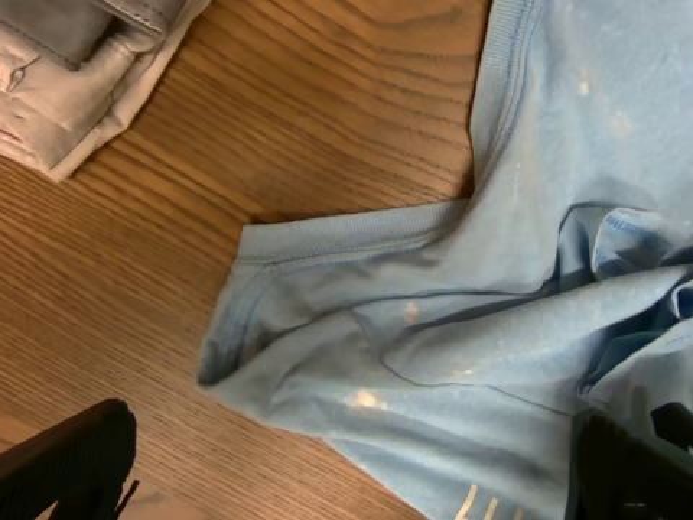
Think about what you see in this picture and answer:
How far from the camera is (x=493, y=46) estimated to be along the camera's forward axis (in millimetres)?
206

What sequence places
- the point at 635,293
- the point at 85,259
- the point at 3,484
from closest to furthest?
the point at 3,484 → the point at 635,293 → the point at 85,259

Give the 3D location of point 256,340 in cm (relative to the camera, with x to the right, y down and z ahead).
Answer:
(-4.4, 3.9, 23.1)

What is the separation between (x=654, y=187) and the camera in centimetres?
21.7

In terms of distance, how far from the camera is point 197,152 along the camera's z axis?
0.718ft

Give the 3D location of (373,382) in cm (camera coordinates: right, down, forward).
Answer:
(1.3, 6.0, 23.0)

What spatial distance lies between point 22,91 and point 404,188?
15.5cm

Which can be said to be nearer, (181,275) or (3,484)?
(3,484)

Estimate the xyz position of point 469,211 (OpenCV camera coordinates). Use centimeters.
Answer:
(5.7, -2.2, 21.5)

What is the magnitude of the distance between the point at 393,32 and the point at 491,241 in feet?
0.343

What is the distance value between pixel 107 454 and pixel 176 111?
6.63 inches

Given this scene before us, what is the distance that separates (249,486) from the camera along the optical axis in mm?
248

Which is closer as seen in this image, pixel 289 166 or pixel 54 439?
pixel 54 439

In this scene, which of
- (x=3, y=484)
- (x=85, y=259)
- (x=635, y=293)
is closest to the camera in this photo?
(x=3, y=484)

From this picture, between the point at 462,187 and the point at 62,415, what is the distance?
9.12 inches

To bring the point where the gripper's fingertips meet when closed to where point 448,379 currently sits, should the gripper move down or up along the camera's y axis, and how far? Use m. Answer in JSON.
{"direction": "down", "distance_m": 0.024}

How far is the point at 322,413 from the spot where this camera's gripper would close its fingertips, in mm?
147

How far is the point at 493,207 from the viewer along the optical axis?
215 mm

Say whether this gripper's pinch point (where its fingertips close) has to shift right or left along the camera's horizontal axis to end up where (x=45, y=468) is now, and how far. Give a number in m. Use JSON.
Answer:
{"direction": "left", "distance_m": 0.047}

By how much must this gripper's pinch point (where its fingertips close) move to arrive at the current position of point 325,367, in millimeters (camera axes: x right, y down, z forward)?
(-12, 18, 132)

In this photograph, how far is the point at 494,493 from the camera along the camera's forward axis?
244 mm

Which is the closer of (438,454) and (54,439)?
(54,439)

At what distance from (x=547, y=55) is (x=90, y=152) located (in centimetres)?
20.6

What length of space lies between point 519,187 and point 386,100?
0.073 metres

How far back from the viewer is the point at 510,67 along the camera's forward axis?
0.208m

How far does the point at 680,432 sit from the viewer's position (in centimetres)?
19.5

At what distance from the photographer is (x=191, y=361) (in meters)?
0.237
